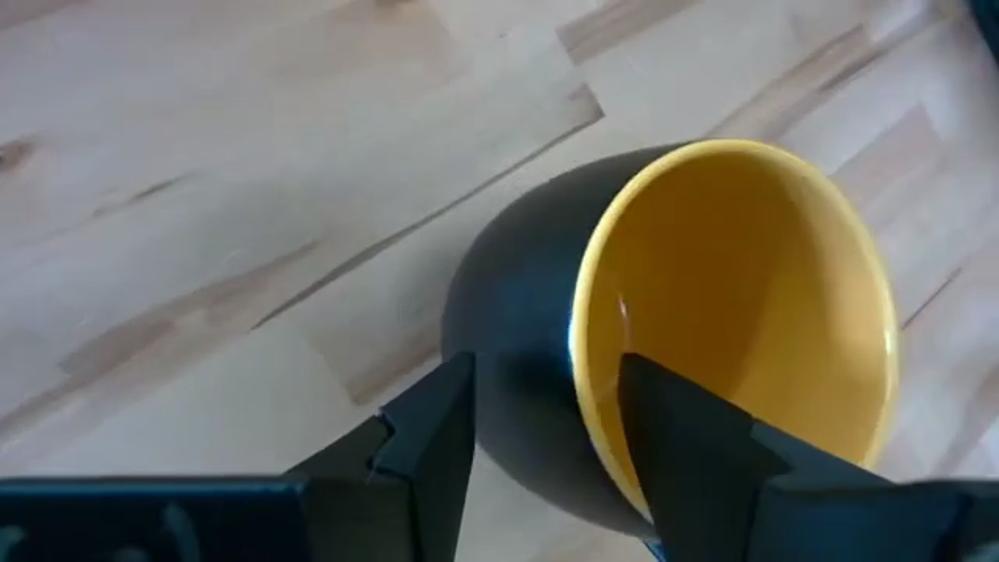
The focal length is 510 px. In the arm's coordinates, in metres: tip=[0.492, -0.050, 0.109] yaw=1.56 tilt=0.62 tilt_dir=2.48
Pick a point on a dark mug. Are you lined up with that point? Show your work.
Dark mug: at (684, 256)
Spot straight below the gripper: (550, 374)
Gap right in the picture ≈ 0.060 m
Gap up in the picture ≈ 0.034 m
Picture right, in the arm's axes = (cos(yaw), sin(yaw)) = (cos(1.56), sin(1.56)) = (0.011, 1.000)
Picture up, in the arm's axes = (-sin(yaw), cos(yaw)) = (-1.000, 0.011)
Move = gap right × picture right + gap up × picture up = 0.060 × (0.011, 1.000) + 0.034 × (-1.000, 0.011) = (-0.033, 0.060) m
New position = tip + move = (0.492, -0.050) + (-0.033, 0.060) = (0.459, 0.010) m
Length of the move = √((-0.033)² + 0.060²) = 0.068 m
Lined up (within 0.02 m)? 0.068 ≥ 0.02, so no
